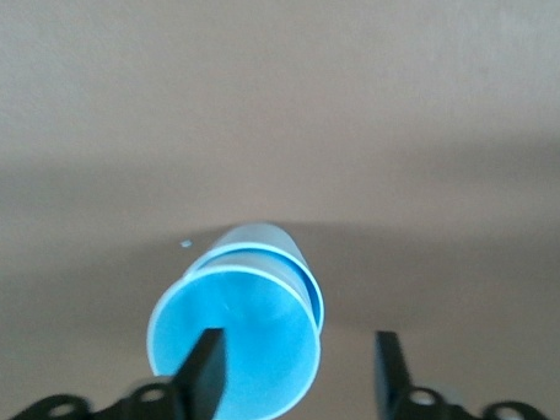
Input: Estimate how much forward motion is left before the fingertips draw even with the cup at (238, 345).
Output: 104 millimetres
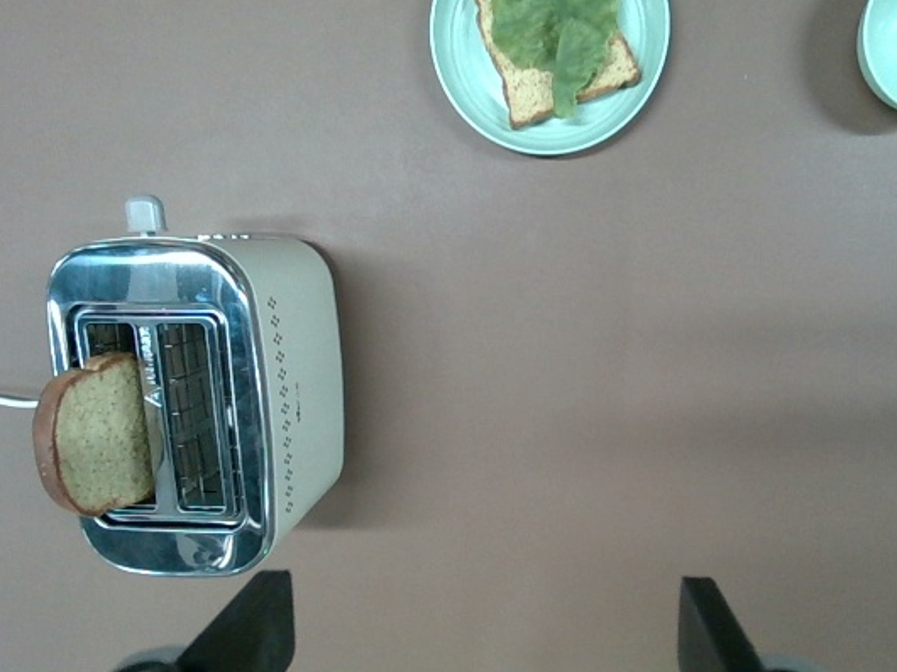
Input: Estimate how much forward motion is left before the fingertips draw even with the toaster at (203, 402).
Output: 306 millimetres
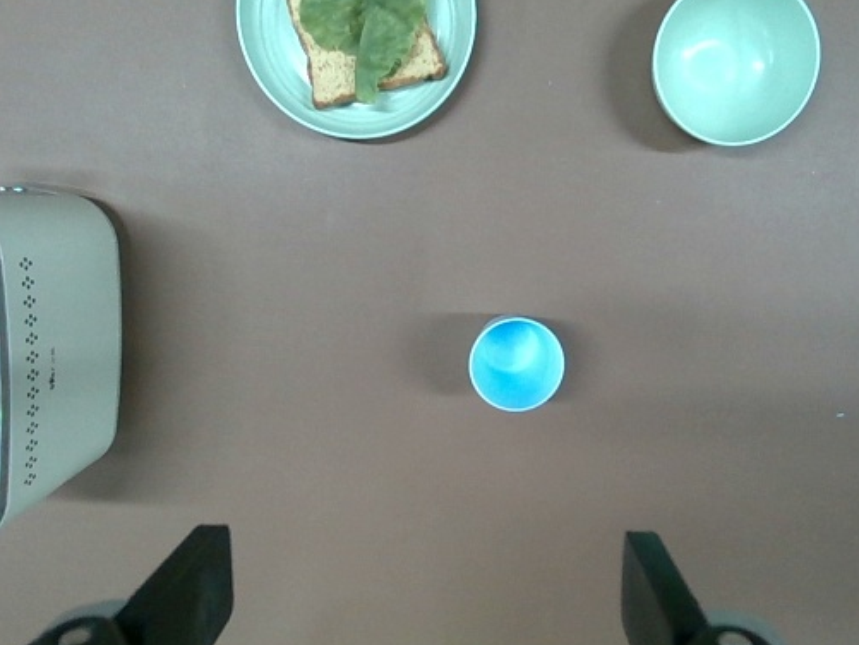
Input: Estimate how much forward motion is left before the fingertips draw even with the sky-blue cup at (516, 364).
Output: 446 millimetres
